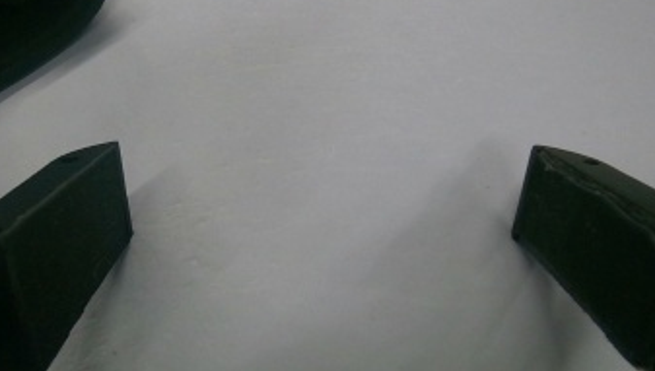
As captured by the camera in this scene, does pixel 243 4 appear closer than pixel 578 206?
No

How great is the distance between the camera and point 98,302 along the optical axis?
89mm

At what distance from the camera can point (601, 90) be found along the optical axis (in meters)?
0.13

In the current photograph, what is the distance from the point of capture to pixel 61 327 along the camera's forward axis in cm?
6.5

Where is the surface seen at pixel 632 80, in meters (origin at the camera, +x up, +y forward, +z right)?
(0.031, 0.130, 0.090)

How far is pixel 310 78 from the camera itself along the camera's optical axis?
0.12 metres

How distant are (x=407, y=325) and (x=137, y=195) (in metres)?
0.07

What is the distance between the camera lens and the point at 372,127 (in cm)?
11.4

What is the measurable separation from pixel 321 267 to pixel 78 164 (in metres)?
0.06

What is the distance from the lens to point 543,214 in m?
0.09

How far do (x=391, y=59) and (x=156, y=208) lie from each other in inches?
3.05

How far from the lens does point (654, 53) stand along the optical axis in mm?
135

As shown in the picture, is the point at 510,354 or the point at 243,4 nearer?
the point at 510,354

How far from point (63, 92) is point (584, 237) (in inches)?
4.92

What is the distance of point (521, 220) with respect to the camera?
0.315 ft

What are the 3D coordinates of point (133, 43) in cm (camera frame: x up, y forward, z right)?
(4.1, 11.7, -5.6)

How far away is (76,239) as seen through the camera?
2.69 inches

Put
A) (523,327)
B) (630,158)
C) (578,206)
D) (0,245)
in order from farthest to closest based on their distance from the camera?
(630,158) → (523,327) → (578,206) → (0,245)

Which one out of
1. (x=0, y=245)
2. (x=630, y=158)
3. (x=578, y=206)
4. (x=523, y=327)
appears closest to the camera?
(x=0, y=245)

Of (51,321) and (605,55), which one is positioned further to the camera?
(605,55)

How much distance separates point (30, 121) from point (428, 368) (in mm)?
114

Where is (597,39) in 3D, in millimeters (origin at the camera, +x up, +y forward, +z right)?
(45, 135, 83)

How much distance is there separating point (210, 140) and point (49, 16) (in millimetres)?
54
